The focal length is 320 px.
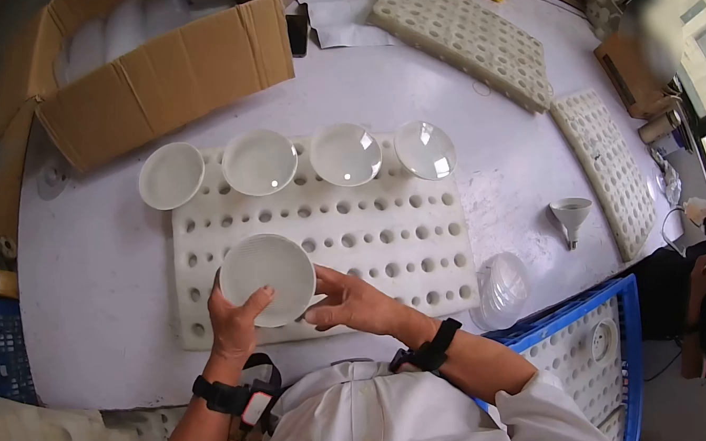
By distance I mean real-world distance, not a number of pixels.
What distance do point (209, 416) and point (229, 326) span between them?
11.4cm

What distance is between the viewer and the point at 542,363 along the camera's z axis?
577 millimetres

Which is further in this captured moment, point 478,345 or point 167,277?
point 167,277

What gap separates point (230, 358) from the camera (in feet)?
1.099

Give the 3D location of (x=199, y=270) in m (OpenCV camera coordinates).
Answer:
(-0.262, 0.082, 0.505)

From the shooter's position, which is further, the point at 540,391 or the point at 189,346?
the point at 189,346

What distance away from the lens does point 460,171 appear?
0.699m

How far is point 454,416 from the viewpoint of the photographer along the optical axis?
11.74 inches

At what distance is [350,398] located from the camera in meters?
0.306

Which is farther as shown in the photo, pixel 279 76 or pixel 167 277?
pixel 279 76

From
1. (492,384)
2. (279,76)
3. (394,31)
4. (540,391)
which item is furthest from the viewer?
(394,31)

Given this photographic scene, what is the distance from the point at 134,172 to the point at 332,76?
486 millimetres

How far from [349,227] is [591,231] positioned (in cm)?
71.8

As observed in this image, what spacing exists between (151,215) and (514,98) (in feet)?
3.129

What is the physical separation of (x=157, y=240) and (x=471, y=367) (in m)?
0.572

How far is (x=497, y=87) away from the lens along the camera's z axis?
791 mm

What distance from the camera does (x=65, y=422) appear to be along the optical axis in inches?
10.17

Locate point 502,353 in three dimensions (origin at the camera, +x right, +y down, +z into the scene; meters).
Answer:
(0.186, 0.155, 0.340)

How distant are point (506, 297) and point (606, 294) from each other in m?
0.293

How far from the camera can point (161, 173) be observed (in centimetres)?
45.2

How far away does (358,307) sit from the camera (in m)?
0.373

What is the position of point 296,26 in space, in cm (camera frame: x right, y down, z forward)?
(-13.1, -49.9, 70.7)

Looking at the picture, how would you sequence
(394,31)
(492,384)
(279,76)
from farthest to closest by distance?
1. (394,31)
2. (279,76)
3. (492,384)
